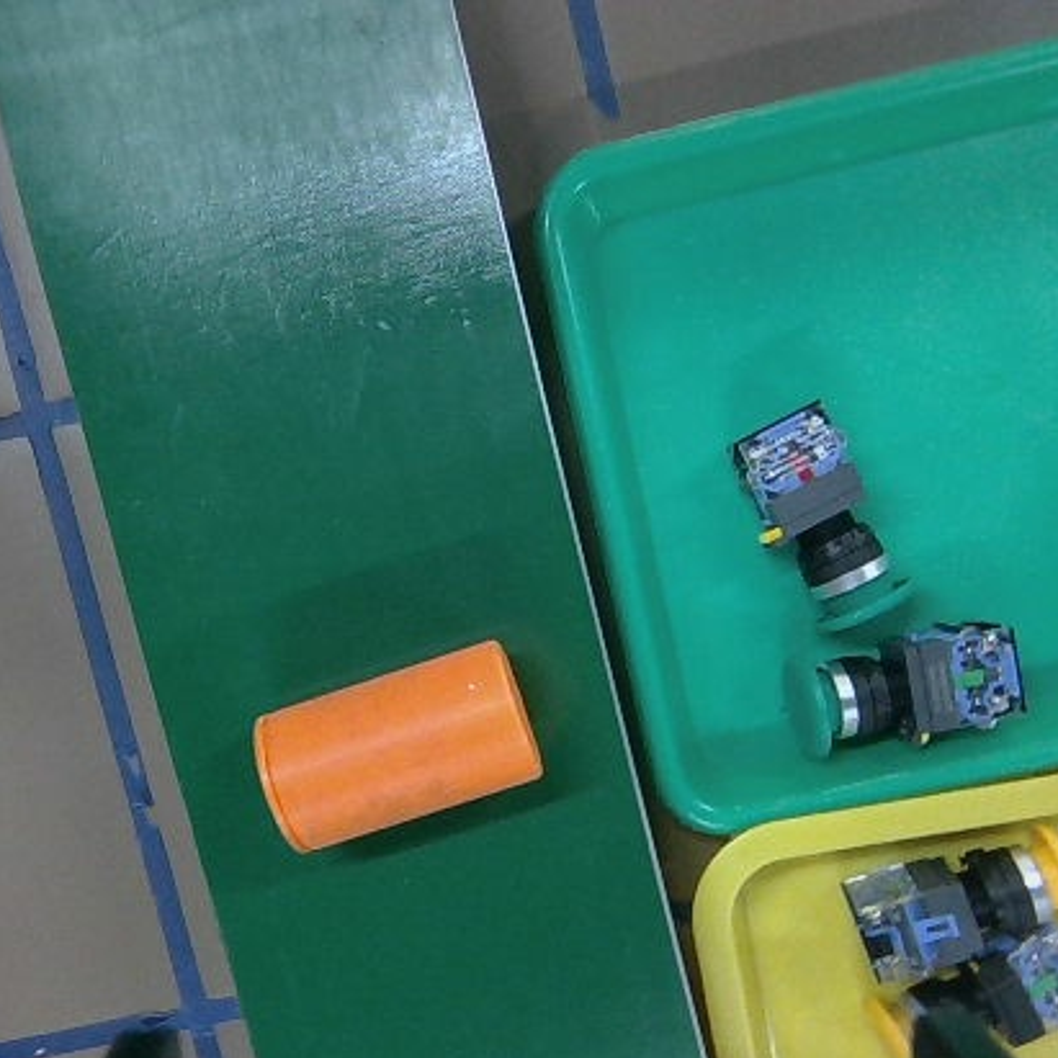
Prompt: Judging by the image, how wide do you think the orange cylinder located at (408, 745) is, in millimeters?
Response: Maybe 44 millimeters.

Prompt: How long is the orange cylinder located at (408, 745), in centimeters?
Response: Around 8.3 centimeters long.

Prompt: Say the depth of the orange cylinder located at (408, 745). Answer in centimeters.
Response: The camera is 36.7 centimeters from the orange cylinder located at (408, 745).

